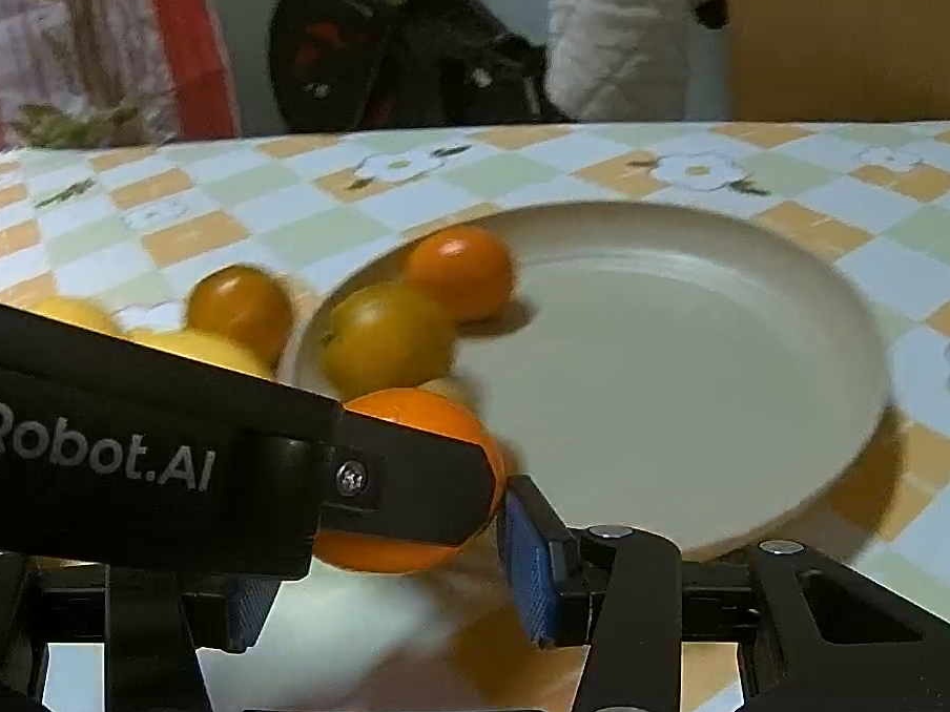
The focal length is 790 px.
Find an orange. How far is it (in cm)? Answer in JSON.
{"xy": [461, 265], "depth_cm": 28.5}
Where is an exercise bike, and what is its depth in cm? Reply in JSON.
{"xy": [379, 37], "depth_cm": 126.1}
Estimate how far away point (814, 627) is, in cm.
6.6
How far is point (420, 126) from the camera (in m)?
1.324
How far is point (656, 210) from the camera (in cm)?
31.1
